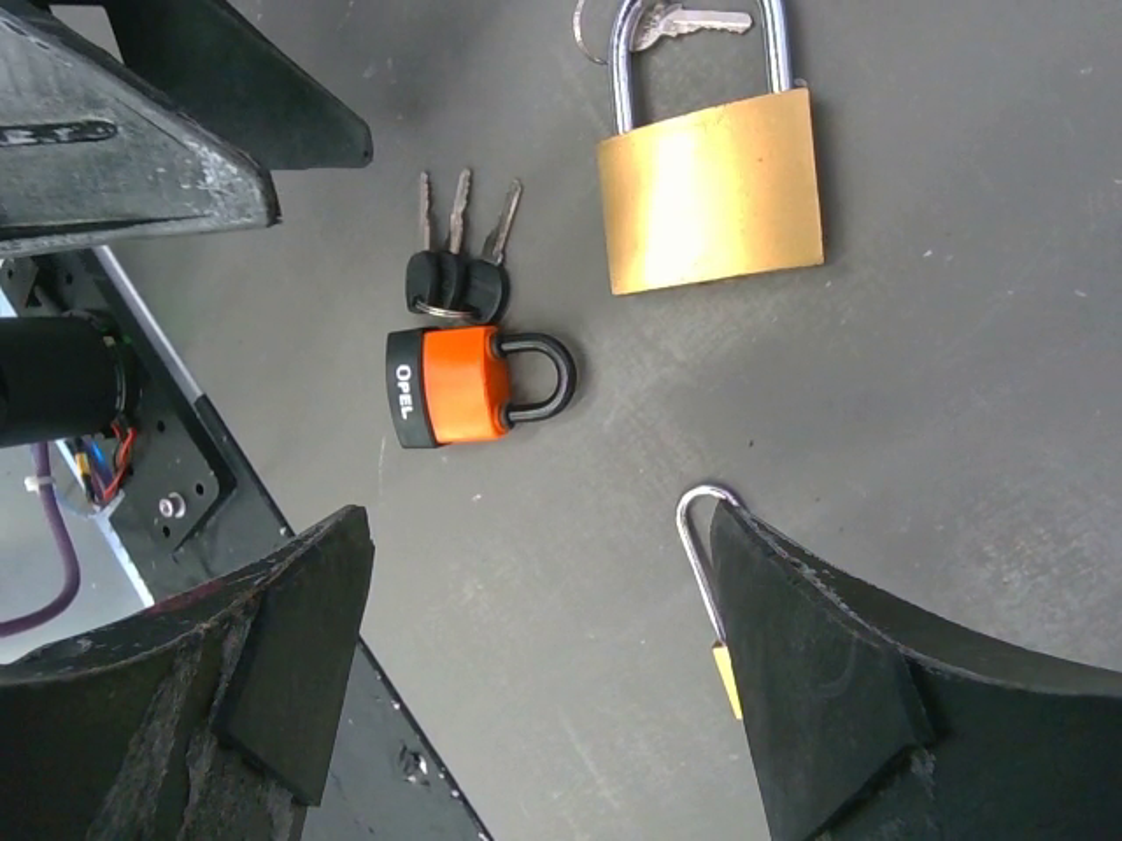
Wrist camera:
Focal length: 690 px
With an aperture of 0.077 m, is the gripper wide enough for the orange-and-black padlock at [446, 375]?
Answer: Yes
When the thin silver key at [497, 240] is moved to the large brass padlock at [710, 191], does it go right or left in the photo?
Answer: Right
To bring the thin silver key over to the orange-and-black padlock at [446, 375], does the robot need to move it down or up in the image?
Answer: Down
